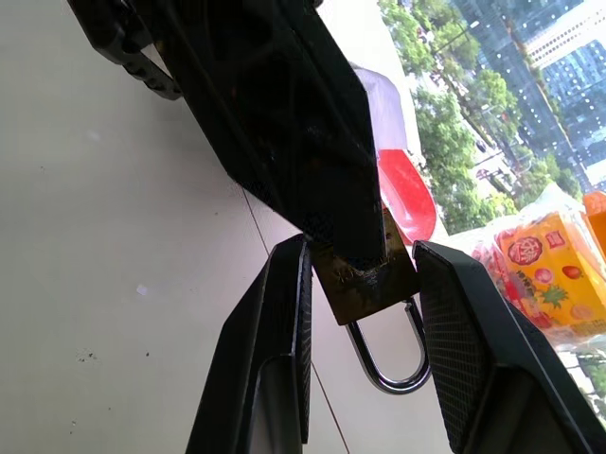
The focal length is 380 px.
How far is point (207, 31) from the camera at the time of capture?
6.3cm

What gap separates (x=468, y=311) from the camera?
2.57 inches

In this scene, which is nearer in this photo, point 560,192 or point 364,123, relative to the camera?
point 364,123

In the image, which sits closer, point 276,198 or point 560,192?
point 276,198

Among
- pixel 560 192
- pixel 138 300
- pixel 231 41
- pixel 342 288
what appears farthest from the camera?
pixel 560 192

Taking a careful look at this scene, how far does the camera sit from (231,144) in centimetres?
7.1

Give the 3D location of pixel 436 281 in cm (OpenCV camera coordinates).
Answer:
(3.0, 1.2, 8.2)

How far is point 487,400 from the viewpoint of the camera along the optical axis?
0.198 feet

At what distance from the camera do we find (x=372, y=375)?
0.340 ft

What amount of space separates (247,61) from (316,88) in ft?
0.042

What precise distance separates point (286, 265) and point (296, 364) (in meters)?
0.026

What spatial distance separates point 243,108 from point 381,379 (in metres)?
0.081

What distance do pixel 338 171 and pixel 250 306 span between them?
0.098ft

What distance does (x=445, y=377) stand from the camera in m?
0.073

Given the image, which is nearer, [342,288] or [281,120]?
[281,120]

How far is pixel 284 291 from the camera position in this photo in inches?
2.88

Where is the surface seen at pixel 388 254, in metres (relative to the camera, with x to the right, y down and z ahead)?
(0.023, 0.007, 0.096)

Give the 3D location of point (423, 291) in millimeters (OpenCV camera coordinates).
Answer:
(31, 16, 92)

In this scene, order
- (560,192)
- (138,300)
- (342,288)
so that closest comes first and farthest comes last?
1. (342,288)
2. (138,300)
3. (560,192)

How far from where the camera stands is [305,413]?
2.69 inches

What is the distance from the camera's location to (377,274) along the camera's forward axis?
97mm
